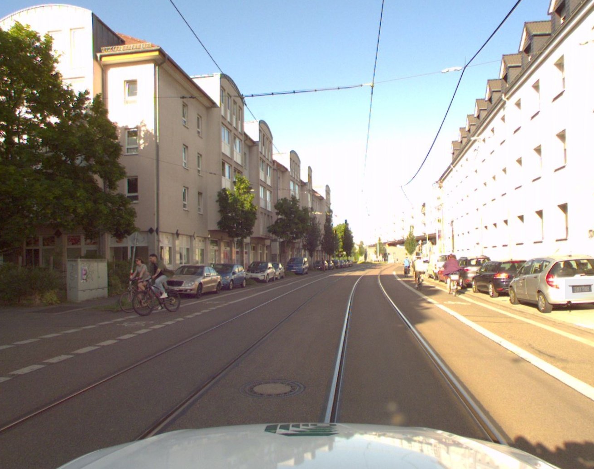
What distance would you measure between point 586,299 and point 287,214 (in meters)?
34.6

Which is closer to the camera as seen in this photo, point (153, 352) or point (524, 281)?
point (153, 352)

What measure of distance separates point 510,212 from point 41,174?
24.5 metres

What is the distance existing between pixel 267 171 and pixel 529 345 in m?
40.5

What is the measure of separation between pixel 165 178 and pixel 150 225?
10.2 ft

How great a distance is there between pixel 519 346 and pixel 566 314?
5431 mm

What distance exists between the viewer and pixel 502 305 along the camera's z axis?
15.2m

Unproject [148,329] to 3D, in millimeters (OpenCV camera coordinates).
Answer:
(-3348, 2119, 9784)

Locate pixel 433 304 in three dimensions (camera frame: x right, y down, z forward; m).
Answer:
(4.47, 2.30, 14.35)

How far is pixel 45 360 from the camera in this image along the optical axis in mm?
6811

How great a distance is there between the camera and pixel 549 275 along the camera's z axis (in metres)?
12.1

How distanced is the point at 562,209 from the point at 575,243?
2.10 m

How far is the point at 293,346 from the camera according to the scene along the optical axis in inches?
297

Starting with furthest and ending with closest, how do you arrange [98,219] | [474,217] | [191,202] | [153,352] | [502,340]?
[474,217]
[191,202]
[98,219]
[502,340]
[153,352]

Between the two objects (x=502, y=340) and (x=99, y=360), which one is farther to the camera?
(x=502, y=340)

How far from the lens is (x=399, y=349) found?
729 centimetres

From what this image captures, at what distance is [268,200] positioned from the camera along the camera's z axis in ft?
154

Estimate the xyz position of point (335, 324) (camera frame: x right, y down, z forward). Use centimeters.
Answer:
(88, 208, 1020)

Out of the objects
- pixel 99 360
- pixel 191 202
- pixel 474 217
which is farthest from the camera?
pixel 474 217

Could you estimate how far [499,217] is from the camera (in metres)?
28.1

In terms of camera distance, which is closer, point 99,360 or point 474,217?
point 99,360

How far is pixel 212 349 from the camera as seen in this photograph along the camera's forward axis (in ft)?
24.7

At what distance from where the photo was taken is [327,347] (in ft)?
24.8
